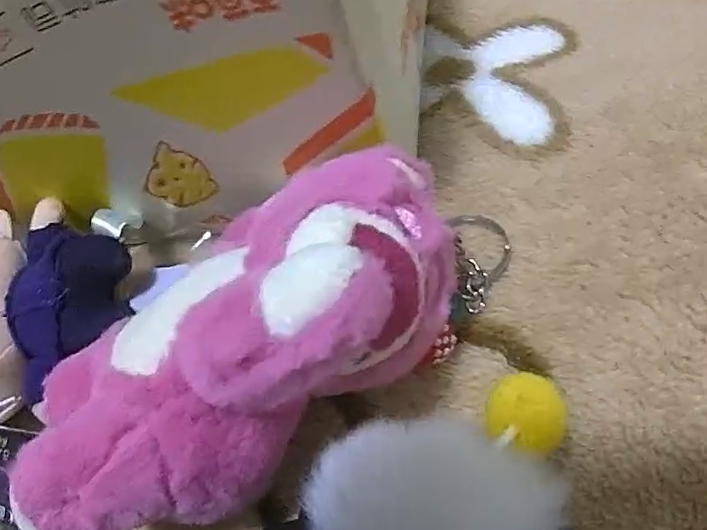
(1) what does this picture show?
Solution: a pink plush keychain toy lying on a tan rug among a few other small items, in front of a printed bag or box.
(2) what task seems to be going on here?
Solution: it looks like small plush toys and keychains are being picked up or sorted, though it's hard to be sure.
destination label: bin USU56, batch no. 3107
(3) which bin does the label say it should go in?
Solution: bin USU56
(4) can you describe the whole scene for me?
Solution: a fluffy pink and white plush toy with a metal key ring is lying on its side on a tan, fuzzy rug with a white and brown pattern. behind it is a pale bag or box printed with yellow and orange shapes, and there's a dark blue and purple item to the left. a yellow ball and a blurry grey-white fluffy thing are near the bottom.
(5) How wide do my fingers need to spread to hold the yellow ball at (526,413) in cm?
Solution: About 1.7 cm
(6) Camera distance of the yellow ball at (526,413) in cm?
Solution: About 10.0 cm
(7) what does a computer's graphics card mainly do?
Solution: renders images for the display
